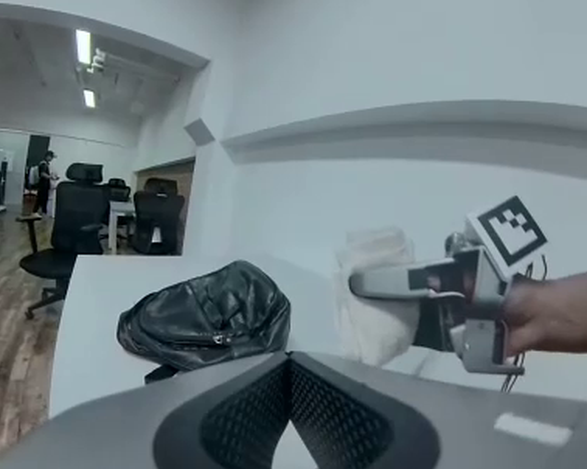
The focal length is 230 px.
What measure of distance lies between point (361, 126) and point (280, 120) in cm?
44.6

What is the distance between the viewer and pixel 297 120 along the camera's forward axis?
1.11 m

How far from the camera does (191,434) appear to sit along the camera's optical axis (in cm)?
4.9

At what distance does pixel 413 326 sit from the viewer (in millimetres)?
224

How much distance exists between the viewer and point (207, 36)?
1.53 meters

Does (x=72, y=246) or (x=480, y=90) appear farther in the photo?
(x=72, y=246)

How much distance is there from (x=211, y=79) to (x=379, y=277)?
1.98 meters

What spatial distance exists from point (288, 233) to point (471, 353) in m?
1.19

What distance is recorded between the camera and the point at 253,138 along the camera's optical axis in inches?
59.51

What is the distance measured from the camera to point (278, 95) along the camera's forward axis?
4.060ft

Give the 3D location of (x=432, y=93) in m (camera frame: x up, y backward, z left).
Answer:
(0.473, -0.660, -0.465)

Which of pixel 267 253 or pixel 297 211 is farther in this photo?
pixel 267 253

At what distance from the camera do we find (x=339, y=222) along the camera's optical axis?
1.09 meters

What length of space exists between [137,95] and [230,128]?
452.7cm

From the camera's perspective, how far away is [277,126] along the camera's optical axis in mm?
1225

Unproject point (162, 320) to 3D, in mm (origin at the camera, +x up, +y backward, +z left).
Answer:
(-171, -415, 261)

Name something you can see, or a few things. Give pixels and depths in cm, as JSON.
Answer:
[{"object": "backpack", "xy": [207, 309], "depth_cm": 47.0}, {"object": "cloth", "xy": [376, 306], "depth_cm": 22.5}]
